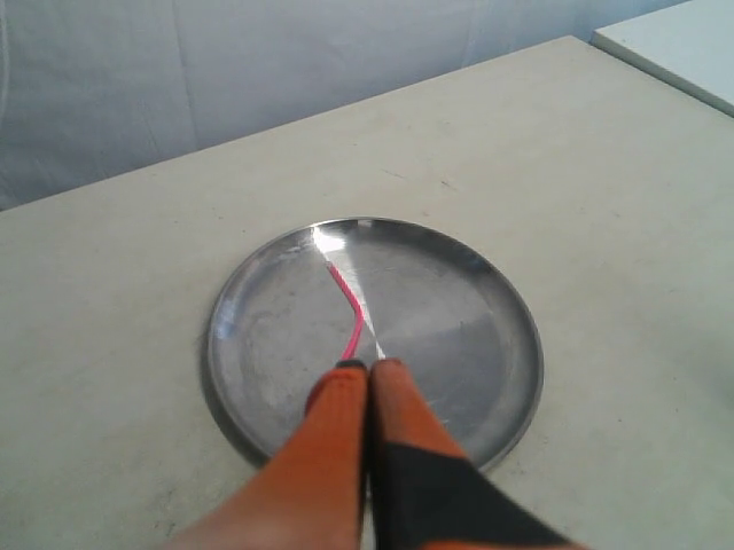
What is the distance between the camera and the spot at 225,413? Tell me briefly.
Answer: The spot at 225,413 sits 0.382 metres from the camera.
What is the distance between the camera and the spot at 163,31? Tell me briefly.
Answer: The spot at 163,31 sits 0.595 metres from the camera.
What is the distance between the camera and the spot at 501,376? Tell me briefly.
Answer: The spot at 501,376 sits 0.429 metres from the camera.
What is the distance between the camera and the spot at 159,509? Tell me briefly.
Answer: The spot at 159,509 sits 0.348 metres from the camera.
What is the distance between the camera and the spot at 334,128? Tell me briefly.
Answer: The spot at 334,128 sits 0.662 metres from the camera.
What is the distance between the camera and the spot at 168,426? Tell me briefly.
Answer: The spot at 168,426 sits 0.386 metres from the camera.
